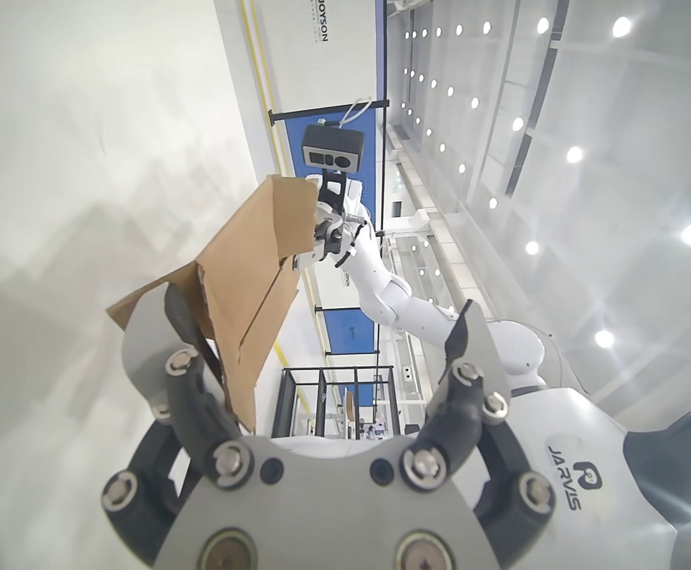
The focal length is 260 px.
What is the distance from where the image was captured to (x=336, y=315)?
14.442ft

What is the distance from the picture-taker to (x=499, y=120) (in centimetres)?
436.7

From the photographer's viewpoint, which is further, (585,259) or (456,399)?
(585,259)

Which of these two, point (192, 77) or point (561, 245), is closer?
point (192, 77)

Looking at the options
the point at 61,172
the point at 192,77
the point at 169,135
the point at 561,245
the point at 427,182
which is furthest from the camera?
the point at 427,182

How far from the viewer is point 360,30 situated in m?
2.014

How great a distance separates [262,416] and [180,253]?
83.25 inches

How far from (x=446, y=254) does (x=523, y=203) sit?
1.837 meters

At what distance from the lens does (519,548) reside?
0.050 meters

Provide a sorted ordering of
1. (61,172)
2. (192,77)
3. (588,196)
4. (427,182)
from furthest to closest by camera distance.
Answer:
1. (427,182)
2. (588,196)
3. (192,77)
4. (61,172)

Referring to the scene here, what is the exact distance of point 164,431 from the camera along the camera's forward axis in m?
0.075

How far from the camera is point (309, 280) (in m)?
4.044

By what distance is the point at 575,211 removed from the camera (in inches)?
136.19

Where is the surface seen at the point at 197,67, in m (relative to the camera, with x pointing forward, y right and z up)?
(0.327, -0.178, 0.298)

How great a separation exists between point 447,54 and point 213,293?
7465mm

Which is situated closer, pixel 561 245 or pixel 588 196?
pixel 588 196

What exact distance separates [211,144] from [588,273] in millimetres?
4903

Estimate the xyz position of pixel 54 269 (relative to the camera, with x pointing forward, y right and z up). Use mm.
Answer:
(159, -182, 14)

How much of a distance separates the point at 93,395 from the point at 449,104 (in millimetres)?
7259

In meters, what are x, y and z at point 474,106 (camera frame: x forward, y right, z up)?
(4.781, 2.782, 3.551)

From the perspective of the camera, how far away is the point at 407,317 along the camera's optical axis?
1.910 ft

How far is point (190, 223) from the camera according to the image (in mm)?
314

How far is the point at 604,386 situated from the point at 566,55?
457.5 centimetres
